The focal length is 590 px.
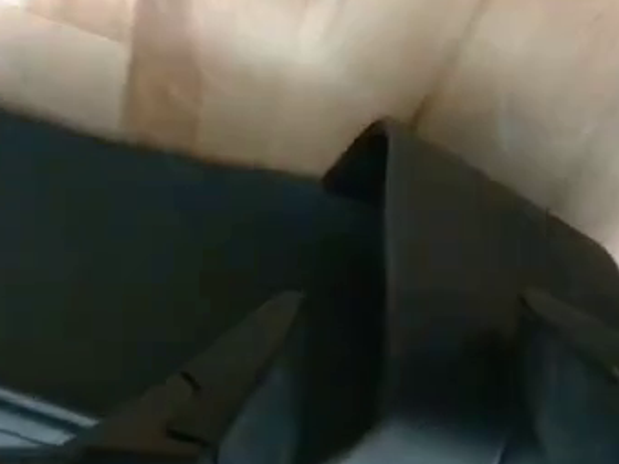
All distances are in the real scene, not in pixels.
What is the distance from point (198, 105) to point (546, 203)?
114 mm

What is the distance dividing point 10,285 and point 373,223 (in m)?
0.086

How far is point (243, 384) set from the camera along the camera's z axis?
7.0 centimetres

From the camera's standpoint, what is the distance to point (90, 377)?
12.6cm

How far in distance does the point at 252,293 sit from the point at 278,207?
0.029 meters

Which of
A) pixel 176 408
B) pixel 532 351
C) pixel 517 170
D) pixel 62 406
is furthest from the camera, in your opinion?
pixel 517 170

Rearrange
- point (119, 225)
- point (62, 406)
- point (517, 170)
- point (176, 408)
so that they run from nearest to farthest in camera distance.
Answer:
point (176, 408) < point (62, 406) < point (119, 225) < point (517, 170)

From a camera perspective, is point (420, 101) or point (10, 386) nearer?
point (10, 386)

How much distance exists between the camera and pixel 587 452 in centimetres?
7.9

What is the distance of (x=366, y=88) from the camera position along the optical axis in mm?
170

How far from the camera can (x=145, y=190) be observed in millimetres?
162

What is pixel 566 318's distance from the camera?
9.0cm

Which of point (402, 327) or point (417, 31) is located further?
point (417, 31)

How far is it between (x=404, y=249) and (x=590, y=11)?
9.2 centimetres

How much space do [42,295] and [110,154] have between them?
0.048 metres

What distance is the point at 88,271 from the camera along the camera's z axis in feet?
0.468

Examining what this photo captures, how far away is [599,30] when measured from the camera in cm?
15.3

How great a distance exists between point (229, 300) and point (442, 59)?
88 millimetres

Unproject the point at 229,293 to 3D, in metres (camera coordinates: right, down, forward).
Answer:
(-0.018, 0.014, 0.141)

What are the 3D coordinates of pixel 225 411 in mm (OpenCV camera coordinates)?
(-9, 19, 64)

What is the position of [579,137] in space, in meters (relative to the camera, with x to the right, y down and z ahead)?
(0.082, -0.028, 0.172)

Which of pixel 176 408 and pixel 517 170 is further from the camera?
pixel 517 170

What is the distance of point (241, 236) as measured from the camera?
0.503ft
